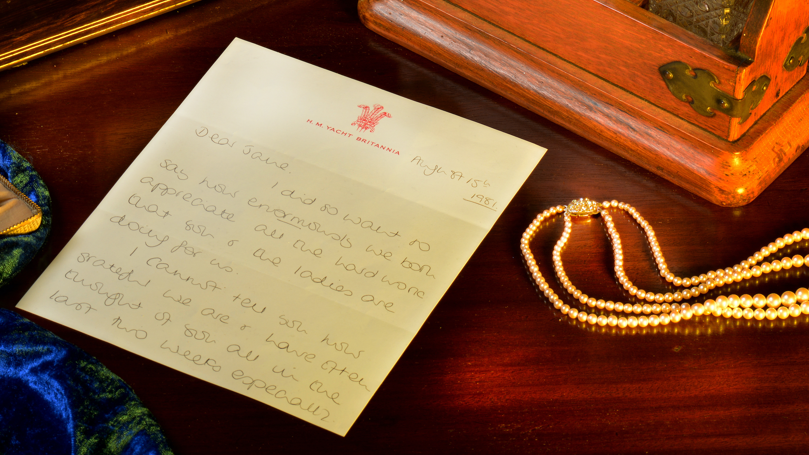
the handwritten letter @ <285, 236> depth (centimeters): 95.8
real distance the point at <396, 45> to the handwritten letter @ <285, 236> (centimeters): 17.3
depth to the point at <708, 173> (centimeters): 95.9
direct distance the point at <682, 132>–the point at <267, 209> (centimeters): 22.8
